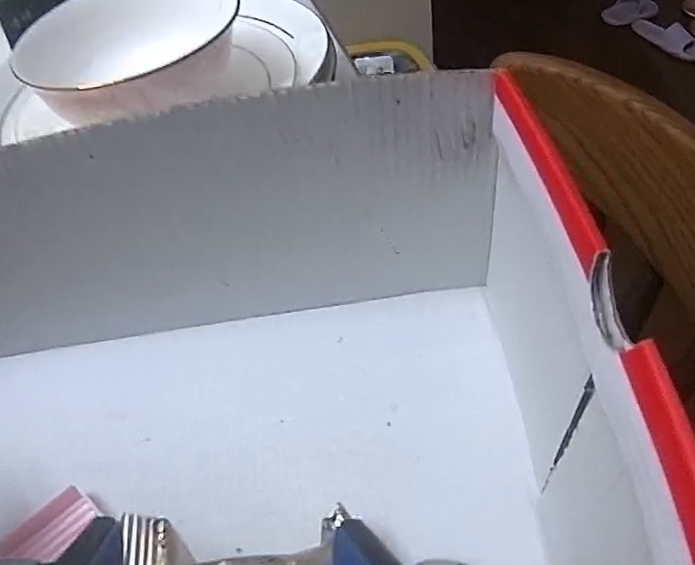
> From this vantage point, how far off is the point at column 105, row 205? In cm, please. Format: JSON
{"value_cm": 25.1}
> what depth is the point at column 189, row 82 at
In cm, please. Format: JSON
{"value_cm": 31.2}
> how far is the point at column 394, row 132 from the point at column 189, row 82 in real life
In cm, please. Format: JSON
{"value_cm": 11.5}
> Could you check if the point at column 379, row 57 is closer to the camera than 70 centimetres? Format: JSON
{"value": false}
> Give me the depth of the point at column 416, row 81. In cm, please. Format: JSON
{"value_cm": 23.4}
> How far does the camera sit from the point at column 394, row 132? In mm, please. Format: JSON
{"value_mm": 248}
